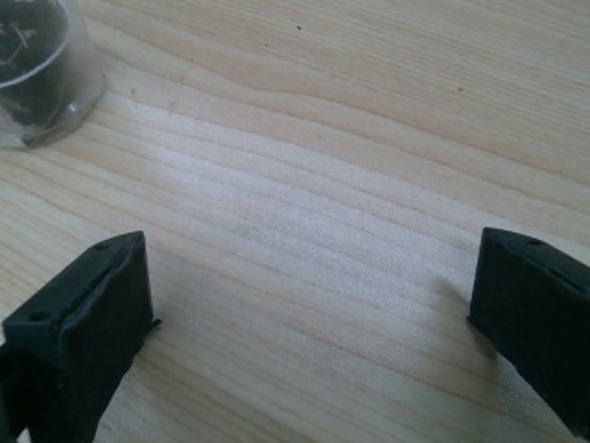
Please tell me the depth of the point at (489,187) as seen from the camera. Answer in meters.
That's 0.124 meters.
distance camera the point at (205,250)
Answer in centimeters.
11.0 centimeters or so.
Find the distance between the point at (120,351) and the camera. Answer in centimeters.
It's about 7.1 centimeters away.
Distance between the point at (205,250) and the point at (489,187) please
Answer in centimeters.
8.7 centimeters or so.
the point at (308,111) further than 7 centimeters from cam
yes
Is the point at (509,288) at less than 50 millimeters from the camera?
no
